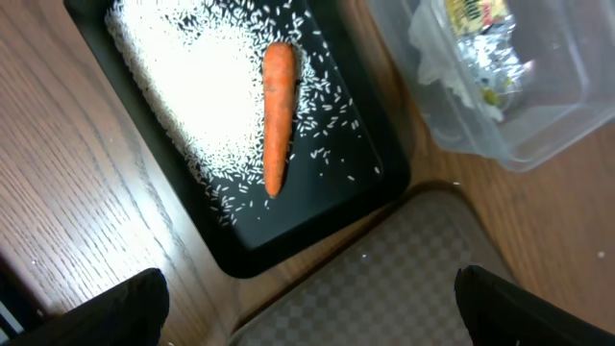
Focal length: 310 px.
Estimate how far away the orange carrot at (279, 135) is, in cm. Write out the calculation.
Actual size ≈ 12.9 cm
Opposite edges: (279, 42), (279, 191)
Apparent size = 191 - 42 = 149 px
Depth = focal length × actual size / apparent size = 310 × 12.9 / 149 = 26.8 cm
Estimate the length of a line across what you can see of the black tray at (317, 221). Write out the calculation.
Actual size ≈ 18.7 cm
Opposite edges: (147, 145), (347, 34)
Apparent size = √((347 - 147)² + (145 - 34)²) = 229 px
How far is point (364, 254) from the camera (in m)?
0.315
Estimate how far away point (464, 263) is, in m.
0.336
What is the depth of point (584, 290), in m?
0.370
